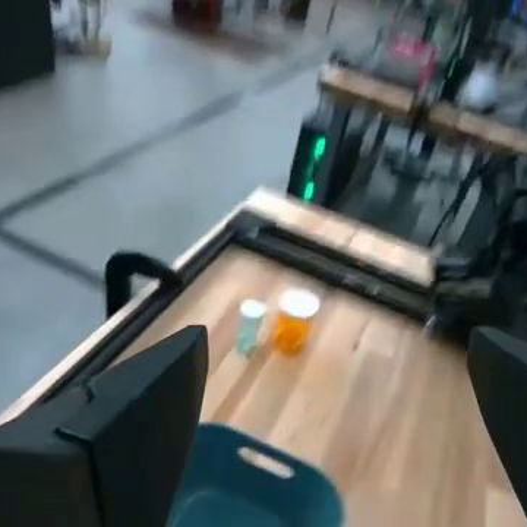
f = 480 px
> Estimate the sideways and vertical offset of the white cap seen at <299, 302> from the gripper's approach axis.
left 1.8cm; down 17.2cm
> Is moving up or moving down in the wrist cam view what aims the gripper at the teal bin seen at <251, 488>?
down
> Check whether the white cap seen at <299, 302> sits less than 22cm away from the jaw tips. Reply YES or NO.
NO
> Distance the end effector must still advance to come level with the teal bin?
22.3cm
